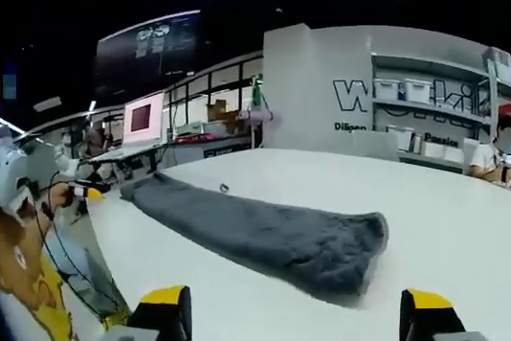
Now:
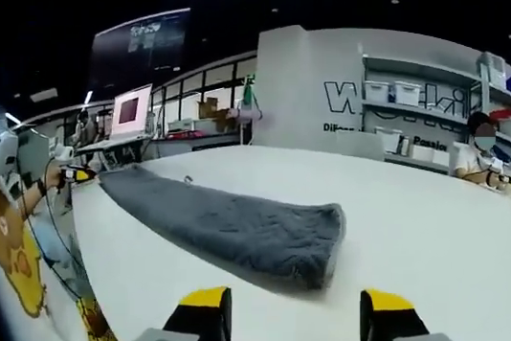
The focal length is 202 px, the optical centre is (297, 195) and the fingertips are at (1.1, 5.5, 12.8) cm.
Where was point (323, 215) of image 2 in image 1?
[368, 224]
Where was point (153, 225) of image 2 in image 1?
[199, 239]
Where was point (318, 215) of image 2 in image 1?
[362, 224]
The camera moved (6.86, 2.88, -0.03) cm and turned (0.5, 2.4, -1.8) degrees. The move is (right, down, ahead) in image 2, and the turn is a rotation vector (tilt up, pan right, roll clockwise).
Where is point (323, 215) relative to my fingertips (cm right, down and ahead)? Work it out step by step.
Same point in image 1: (368, 224)
Lens distortion: too large to triangulate
Estimated depth: about 27.7 cm
Right of the camera = (x - centre x) * depth / focal length = (323 - 297) * 27.7 / 202 = 3.6 cm
Down from the camera = (y - centre y) * depth / focal length = (215 - 195) * 27.7 / 202 = 2.7 cm
Offset = (right, down, depth) - fingertips = (3.6, 2.7, 27.7) - (1.1, 5.5, 12.8) = (2.5, -2.8, 14.9) cm
Between the fingers? no
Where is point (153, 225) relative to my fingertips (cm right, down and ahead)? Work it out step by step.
Same point in image 1: (199, 239)
Lens distortion: too large to triangulate
Estimated depth: about 25.4 cm
Right of the camera: about -22.3 cm
Down from the camera: about 4.6 cm
Offset = (right, down, depth) - fingertips = (-22.3, 4.6, 25.4) - (1.1, 5.5, 12.8) = (-23.4, -0.9, 12.6) cm
Between the fingers? no
